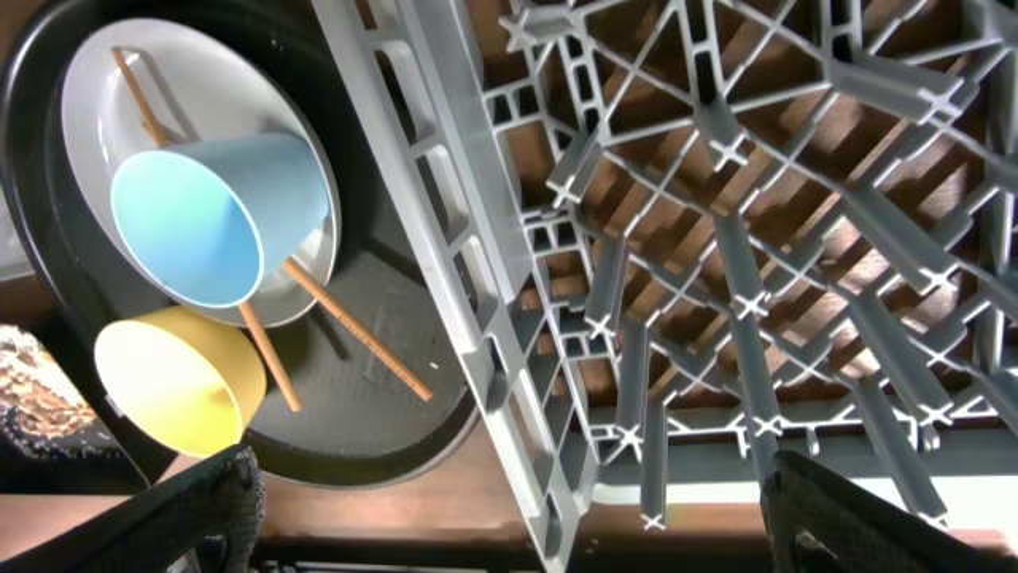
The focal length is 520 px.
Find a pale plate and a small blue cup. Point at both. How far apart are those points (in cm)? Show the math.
Pale plate: at (213, 97), depth: about 29.4 cm
Small blue cup: at (196, 209), depth: about 26.8 cm
Difference across the image: about 6.8 cm
Depth difference = 29.4 - 26.8 = 2.6 cm
Total distance = sqrt(difference across the image^2 + depth difference^2) = sqrt(6.8^2 + 2.6^2) = 7.3 cm
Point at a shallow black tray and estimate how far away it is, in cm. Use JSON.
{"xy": [369, 436], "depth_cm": 40.1}
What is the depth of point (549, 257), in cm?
28.4
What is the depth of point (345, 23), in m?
0.160
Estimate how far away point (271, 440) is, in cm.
43.8
